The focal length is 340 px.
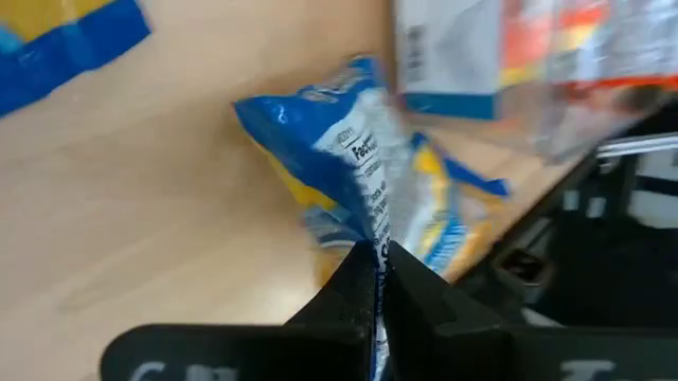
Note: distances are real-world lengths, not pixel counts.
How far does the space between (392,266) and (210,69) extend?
0.121 m

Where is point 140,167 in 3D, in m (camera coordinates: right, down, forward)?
(-0.086, -0.011, 0.145)

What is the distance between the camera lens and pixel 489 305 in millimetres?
329

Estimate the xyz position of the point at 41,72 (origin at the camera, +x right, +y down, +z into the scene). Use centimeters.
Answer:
(-10.3, -4.2, 11.7)

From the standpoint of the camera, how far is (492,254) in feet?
1.195

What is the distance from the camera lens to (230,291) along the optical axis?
0.192m

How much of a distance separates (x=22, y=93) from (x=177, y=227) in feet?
0.245

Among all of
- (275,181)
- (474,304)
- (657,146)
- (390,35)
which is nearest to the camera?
(474,304)

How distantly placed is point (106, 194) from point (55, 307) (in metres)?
0.052

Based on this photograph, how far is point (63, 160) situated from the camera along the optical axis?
0.128 m

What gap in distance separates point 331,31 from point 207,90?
0.247 feet

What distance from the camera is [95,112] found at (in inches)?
5.12

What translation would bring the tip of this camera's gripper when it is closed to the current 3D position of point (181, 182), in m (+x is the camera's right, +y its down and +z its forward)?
(-0.084, -0.024, 0.048)

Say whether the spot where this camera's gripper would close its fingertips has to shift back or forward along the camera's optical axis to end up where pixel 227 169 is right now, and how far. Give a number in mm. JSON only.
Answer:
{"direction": "forward", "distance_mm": 60}

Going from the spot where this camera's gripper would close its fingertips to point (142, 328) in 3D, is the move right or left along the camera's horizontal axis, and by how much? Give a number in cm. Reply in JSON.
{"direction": "left", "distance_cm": 3.1}

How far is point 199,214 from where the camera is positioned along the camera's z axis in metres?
0.167

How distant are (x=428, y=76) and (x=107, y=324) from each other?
0.209 meters

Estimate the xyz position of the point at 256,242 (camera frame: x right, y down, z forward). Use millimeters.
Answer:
(-48, 27, 193)

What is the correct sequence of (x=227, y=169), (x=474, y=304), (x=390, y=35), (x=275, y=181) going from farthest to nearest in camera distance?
(x=390, y=35) → (x=275, y=181) → (x=227, y=169) → (x=474, y=304)

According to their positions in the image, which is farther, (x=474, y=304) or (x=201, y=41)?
(x=201, y=41)

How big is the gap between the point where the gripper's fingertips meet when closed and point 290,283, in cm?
12.3

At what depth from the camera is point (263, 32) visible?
161 mm

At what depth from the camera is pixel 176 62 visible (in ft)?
0.467

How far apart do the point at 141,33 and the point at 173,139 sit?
0.140 feet

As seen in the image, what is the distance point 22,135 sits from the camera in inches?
4.70

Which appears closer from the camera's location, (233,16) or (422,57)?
(233,16)

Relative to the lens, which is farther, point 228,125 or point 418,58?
point 418,58
